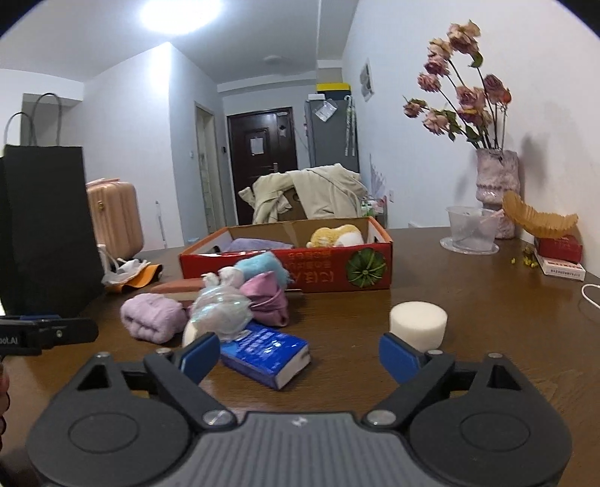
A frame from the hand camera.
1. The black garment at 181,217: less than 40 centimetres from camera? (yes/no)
I can't see the black garment here.
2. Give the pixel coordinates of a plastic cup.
471,229
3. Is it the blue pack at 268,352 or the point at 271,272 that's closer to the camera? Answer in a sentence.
Comparing the blue pack at 268,352 with the point at 271,272, the nearer to the camera is the blue pack at 268,352.
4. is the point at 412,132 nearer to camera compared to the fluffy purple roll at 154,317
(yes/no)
No
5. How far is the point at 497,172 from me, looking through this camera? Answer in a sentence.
In this image, the depth of the point at 497,172 is roughly 54.7 centimetres.
